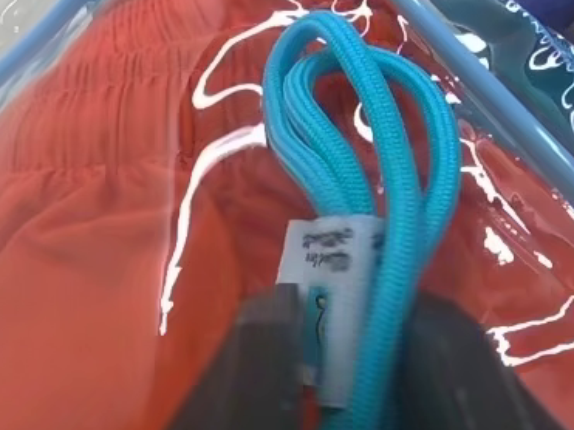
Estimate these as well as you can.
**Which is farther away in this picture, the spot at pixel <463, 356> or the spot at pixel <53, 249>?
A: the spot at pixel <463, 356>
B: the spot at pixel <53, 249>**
B

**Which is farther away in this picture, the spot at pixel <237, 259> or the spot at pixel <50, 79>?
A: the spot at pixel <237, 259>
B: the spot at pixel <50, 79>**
B

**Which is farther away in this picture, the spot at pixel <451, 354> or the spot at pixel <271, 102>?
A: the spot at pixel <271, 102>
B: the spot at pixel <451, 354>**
A

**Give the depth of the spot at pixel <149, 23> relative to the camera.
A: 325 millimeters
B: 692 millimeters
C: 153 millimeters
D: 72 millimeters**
C

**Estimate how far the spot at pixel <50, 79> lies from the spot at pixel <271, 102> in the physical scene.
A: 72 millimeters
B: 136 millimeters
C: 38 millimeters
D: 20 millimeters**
A

